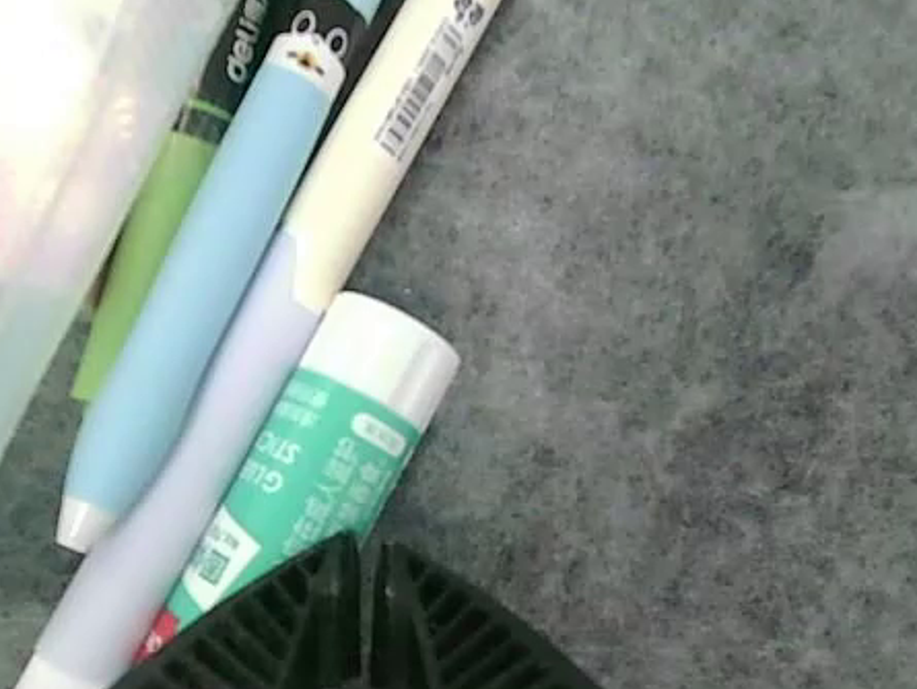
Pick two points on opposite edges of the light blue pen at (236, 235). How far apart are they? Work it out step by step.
True size ≈ 1.1 cm
Edges: (188, 211), (264, 249)
Apparent size = sqrt((264 - 188)^2 + (249 - 211)^2) = 85 px
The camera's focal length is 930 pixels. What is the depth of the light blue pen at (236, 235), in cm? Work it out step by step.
Distance from the camera = focal length * true size / apparent size = 930 * 1.1 / 85 = 12.0 cm
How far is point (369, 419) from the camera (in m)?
0.125
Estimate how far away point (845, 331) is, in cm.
15.0
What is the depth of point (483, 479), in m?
0.140
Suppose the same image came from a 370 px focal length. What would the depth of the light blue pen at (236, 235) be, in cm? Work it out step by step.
Distance from the camera = focal length * true size / apparent size = 370 * 1.1 / 85 = 4.8 cm
